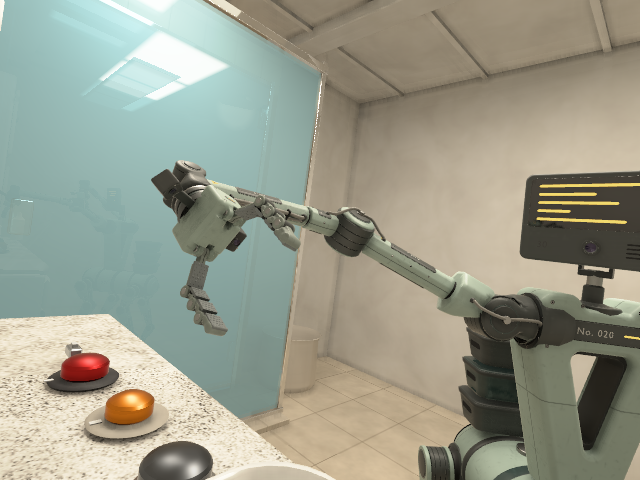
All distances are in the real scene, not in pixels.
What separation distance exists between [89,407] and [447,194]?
2.817m

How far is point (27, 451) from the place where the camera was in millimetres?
435

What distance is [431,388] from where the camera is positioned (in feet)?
9.374

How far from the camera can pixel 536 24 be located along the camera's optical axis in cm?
213.9

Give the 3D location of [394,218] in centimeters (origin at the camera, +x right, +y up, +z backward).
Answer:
(67.4, 19.5, -325.0)

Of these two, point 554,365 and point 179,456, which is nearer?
point 179,456

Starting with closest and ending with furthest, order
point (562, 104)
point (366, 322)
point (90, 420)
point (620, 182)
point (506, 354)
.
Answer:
point (90, 420) → point (620, 182) → point (506, 354) → point (562, 104) → point (366, 322)

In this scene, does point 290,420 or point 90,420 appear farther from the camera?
point 290,420

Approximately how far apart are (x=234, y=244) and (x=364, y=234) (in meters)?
0.297

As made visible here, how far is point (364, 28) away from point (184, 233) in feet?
7.528

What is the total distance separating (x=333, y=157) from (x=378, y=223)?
773 mm

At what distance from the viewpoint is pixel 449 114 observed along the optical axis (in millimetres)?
2974

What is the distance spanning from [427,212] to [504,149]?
73.5 centimetres

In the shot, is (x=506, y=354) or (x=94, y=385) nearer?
(x=94, y=385)

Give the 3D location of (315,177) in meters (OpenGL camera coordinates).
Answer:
(-0.042, 0.578, -3.323)

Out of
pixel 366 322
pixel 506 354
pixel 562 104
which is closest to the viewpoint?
pixel 506 354

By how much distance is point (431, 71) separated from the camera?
9.331ft

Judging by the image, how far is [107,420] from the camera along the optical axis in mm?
500

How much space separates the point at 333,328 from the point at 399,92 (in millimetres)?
2336

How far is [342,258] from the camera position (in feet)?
11.924

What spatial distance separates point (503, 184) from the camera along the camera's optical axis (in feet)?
8.616

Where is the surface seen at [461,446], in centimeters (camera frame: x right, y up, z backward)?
(39.9, -58.2, -101.1)

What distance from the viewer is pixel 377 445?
6.952ft
